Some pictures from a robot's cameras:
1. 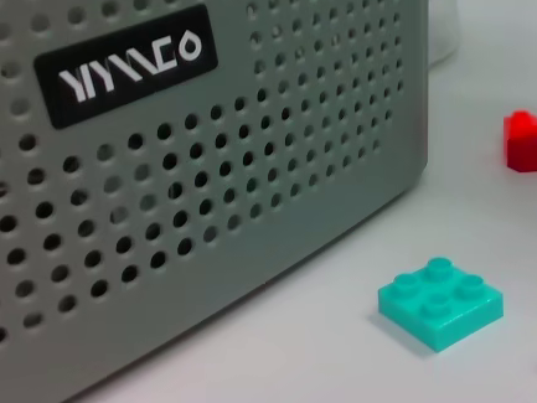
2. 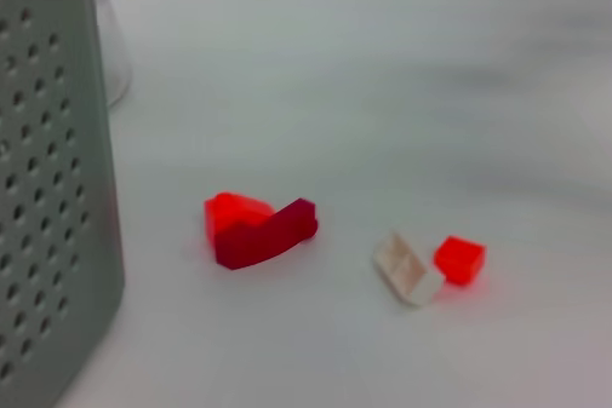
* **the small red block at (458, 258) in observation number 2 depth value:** 0.294 meters.
